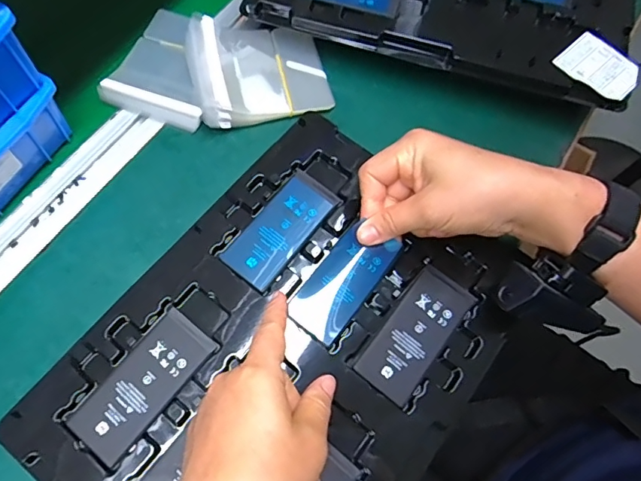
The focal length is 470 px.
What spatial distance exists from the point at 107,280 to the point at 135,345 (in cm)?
5.5

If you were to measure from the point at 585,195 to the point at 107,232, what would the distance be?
328 mm

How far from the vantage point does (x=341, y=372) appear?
0.325 meters

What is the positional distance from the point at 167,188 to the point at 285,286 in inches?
4.90

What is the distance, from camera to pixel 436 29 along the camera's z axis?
429 mm

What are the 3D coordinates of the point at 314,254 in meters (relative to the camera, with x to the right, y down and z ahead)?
(-0.006, 0.011, 0.358)

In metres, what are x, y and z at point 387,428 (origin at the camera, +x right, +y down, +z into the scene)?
(0.043, 0.124, 0.318)

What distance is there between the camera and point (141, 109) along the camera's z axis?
391mm

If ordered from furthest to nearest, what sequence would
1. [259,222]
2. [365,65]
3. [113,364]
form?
1. [365,65]
2. [259,222]
3. [113,364]

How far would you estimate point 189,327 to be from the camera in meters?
0.325

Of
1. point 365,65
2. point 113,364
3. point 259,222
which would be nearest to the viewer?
point 113,364

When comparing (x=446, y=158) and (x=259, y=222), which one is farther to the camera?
(x=259, y=222)

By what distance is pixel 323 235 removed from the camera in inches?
14.46

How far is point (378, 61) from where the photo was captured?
42.0 cm

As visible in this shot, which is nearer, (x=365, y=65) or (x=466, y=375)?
(x=466, y=375)

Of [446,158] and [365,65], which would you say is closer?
[446,158]

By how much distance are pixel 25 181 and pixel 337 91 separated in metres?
0.281

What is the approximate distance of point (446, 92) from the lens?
42.4 cm

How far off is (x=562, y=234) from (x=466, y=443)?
25.2 cm

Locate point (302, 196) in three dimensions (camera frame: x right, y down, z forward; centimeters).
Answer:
(-1.6, -3.5, 37.4)

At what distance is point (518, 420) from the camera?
0.457 meters

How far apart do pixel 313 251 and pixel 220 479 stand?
0.177 meters

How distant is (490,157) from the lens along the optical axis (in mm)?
311
